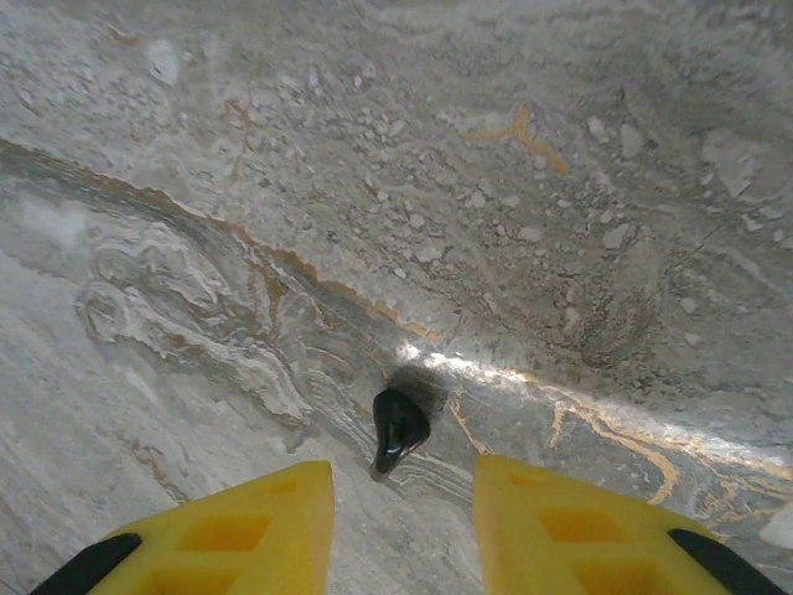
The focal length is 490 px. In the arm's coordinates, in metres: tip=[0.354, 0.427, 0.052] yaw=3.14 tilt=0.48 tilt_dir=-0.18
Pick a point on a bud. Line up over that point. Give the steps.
Bud: at (399, 430)
Going straight down, the gripper lands at: (459, 400)
Offset right in the picture: about -0.011 m
Offset up in the picture: about -0.006 m
Picture right, in the arm's axes = (cos(yaw), sin(yaw)) = (cos(3.14), sin(3.14)) = (-1.000, 0.002)
Picture up, in the arm's axes = (-sin(yaw), cos(yaw)) = (-0.002, -1.000)
Move = offset right * picture right + offset up * picture up = -0.011 * (-1.000, 0.002) + (-0.006) * (-0.002, -1.000) = (0.011, 0.006) m
Goal = tip + move = (0.354, 0.427) + (0.011, 0.006) = (0.365, 0.433) m
Distance to move = sqrt(0.011^2 + 0.006^2) = 0.013 m
Lined up to begin with (within 0.02 m)? 0.013 < 0.02, so yes
